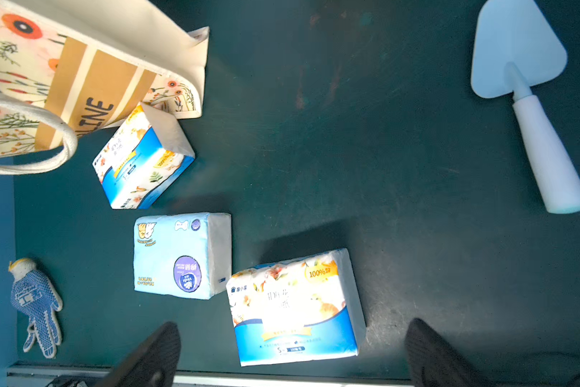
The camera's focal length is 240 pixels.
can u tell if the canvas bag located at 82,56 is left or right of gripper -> To grasp the canvas bag located at 82,56, the jaws have to slide left.
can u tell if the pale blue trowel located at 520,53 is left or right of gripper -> To grasp the pale blue trowel located at 520,53, the jaws have to slide right.
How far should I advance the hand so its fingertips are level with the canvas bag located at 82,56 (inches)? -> Moving straight along its axis, the tool tip reaches the level of the canvas bag located at 82,56 after 10.1 inches.
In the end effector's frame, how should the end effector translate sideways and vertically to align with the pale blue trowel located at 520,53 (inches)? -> Aligning the claw with the pale blue trowel located at 520,53 in the tool frame takes 8.8 inches right and 4.0 inches up.
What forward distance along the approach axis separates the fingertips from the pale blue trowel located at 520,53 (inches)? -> The approach depth from the fingertips to the pale blue trowel located at 520,53 is about 8.1 inches.
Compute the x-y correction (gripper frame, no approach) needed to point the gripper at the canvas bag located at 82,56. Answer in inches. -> To center the canvas bag located at 82,56 on the tool axis, the gripper moves 9.6 inches left and 4.0 inches up.
